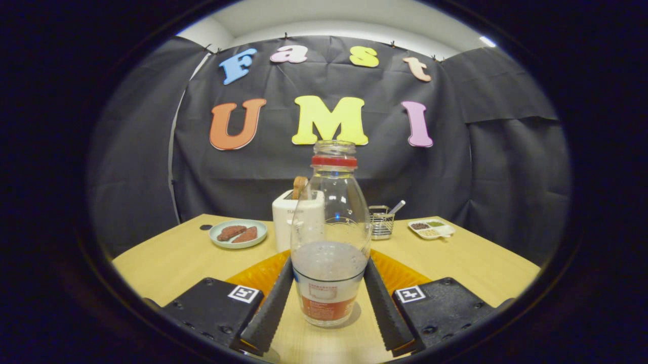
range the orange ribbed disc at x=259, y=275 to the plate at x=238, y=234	44 cm.
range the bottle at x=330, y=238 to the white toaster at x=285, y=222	28 cm.
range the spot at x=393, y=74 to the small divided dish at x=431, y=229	96 cm.
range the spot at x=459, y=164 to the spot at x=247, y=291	109 cm.
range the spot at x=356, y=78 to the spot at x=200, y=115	91 cm.
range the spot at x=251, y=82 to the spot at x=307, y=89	35 cm.
